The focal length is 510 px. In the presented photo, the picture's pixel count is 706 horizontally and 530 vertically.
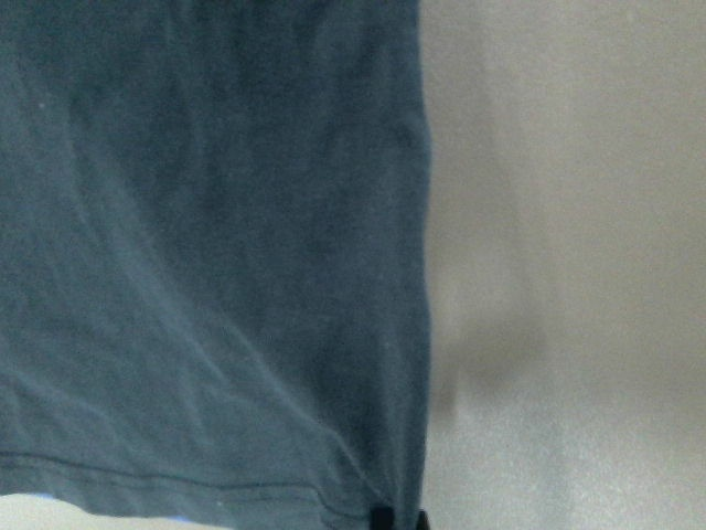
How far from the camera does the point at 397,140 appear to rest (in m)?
0.13

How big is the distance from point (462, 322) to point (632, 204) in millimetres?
52

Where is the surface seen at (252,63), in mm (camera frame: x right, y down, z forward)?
(-26, -52, 132)

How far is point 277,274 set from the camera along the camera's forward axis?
0.15 metres

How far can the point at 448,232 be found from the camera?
137mm

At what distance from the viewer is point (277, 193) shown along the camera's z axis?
0.464ft

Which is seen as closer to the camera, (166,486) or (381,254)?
(381,254)

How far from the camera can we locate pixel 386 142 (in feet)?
0.42

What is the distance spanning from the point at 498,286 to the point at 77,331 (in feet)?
0.47

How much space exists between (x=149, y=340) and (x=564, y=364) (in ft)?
0.43

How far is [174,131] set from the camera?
0.468 feet

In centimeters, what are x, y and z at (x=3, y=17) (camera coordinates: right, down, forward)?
(-9.7, -6.8, 13.9)

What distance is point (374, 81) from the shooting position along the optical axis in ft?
0.41

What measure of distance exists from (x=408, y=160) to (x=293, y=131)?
0.103 ft

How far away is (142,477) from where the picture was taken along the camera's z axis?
0.645ft

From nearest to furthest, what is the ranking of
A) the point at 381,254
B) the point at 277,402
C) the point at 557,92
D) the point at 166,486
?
the point at 557,92 → the point at 381,254 → the point at 277,402 → the point at 166,486

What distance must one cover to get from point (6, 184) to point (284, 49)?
0.10 m

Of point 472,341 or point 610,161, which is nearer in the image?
point 610,161

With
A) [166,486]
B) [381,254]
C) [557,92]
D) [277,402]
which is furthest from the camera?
[166,486]

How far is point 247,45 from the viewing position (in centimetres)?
13.0

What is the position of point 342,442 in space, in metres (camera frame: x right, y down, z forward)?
(-0.004, 0.055, 0.156)

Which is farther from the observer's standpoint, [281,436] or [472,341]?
[281,436]

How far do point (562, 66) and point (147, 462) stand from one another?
0.19 metres
